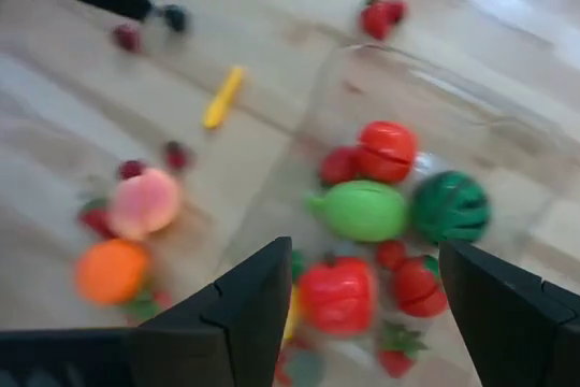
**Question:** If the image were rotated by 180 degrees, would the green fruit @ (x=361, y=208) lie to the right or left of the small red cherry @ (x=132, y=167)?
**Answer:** left

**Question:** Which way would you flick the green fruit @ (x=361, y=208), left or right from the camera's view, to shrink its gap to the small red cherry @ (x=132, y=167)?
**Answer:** left

